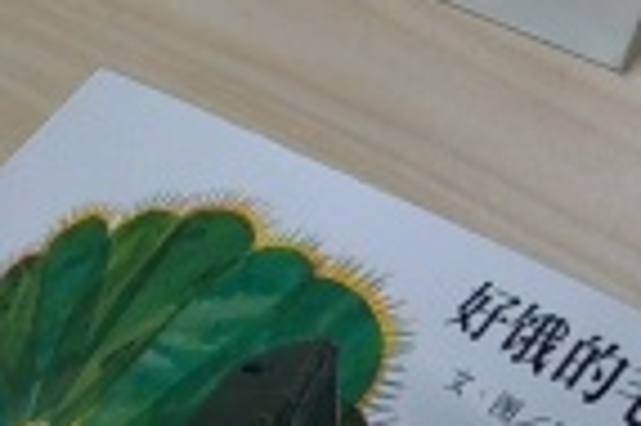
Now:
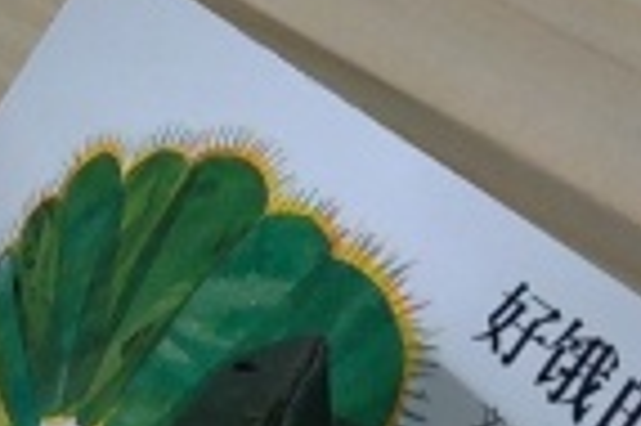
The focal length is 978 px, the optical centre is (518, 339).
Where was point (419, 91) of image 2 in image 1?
[411, 125]
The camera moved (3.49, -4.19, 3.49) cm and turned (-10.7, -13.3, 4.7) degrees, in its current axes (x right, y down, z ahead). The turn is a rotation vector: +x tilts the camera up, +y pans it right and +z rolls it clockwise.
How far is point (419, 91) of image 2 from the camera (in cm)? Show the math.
Same point in image 1: (411, 125)
Lens distortion: small
Without the rotation = (411, 125) rotated by (10.7, 13.3, -4.7) degrees = (614, -77)
Parallax in x = 614 - 419 = 195 px
Pixels from centre = 614 - 518 = 96 px
Depth = (focal length * move right - pixels from centre * move ahead) / parallax = (978 * 3.49 - 96 * 3.49) / 195 = (3413.22 - 335.04) / 195 = 3078.18 / 195 = 15.8 cm
